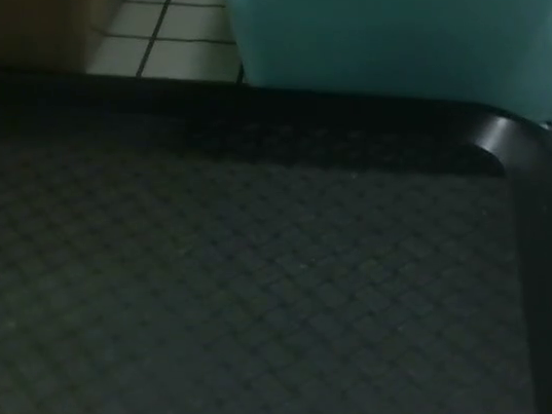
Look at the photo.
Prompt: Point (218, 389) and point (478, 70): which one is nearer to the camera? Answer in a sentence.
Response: Point (218, 389) is closer to the camera.

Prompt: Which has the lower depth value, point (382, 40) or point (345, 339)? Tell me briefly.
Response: Going with point (345, 339).

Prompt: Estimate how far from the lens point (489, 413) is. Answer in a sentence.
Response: It's about 277 mm away.

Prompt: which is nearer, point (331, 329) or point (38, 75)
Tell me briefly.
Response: Looks like point (331, 329).

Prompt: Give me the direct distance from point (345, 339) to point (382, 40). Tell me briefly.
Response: ~141 mm

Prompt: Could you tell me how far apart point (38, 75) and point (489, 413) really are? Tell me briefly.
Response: About 253 mm apart.

